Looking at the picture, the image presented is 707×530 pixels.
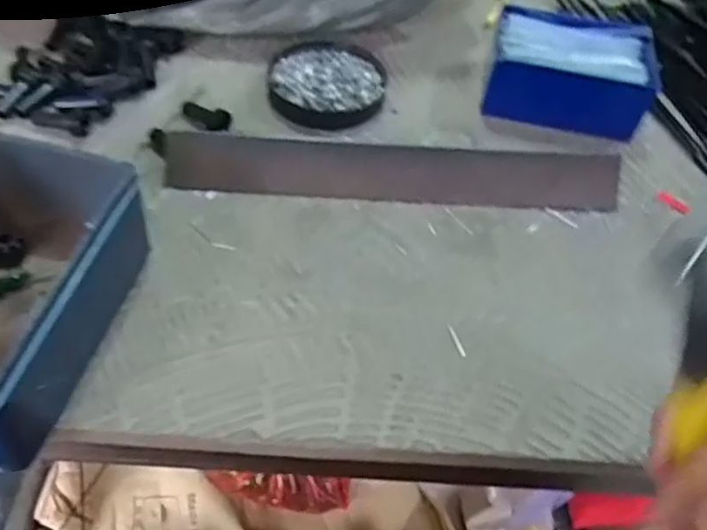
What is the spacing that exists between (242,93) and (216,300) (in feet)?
0.59

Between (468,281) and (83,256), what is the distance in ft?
0.69

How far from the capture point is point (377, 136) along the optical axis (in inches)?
18.54

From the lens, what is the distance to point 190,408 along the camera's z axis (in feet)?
1.04

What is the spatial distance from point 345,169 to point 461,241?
0.280 ft

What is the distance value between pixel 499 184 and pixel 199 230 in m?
0.19

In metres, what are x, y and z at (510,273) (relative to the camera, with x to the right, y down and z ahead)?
(0.091, 0.005, 0.398)

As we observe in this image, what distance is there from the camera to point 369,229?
40.5 cm

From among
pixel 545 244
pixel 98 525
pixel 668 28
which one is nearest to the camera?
pixel 545 244

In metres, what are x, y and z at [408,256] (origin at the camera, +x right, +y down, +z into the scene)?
(0.032, -0.005, 0.395)

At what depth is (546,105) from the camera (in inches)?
18.96

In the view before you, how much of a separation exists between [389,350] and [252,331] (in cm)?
7.2

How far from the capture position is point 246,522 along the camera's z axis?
938mm

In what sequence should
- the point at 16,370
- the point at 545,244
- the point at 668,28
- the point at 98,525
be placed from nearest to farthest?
the point at 16,370, the point at 545,244, the point at 668,28, the point at 98,525

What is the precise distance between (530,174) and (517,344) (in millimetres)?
121

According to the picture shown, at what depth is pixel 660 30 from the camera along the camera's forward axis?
0.58 metres

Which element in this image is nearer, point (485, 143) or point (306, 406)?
point (306, 406)

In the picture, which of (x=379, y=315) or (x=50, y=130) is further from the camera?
(x=50, y=130)

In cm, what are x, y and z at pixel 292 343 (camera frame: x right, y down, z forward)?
(-3.2, 4.1, 34.6)

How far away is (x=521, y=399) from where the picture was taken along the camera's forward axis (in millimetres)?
342

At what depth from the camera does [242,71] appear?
48.2cm

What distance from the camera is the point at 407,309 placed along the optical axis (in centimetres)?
37.1

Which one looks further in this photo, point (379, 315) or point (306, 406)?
point (379, 315)
